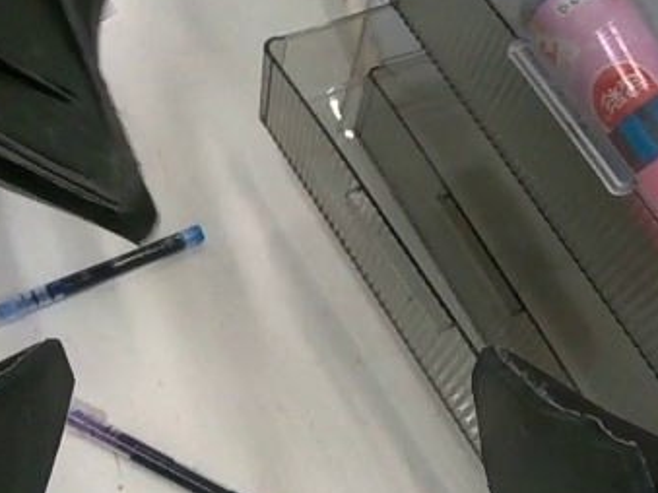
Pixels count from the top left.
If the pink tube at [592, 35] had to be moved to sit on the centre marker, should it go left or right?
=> left
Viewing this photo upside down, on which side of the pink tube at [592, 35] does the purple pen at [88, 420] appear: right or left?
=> right
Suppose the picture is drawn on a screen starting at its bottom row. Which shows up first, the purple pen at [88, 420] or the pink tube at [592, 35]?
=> the purple pen
